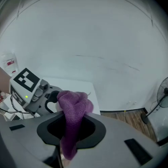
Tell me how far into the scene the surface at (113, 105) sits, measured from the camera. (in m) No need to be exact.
Roughly 1.00 m from the viewpoint.
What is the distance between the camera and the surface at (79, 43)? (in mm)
Looks like 467 mm.
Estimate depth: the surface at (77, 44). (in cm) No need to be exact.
Approximately 47 cm.
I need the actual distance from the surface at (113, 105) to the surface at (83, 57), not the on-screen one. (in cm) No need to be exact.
It's about 109 cm.
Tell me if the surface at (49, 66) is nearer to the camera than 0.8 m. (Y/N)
Y
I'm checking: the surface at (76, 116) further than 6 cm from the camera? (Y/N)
Y
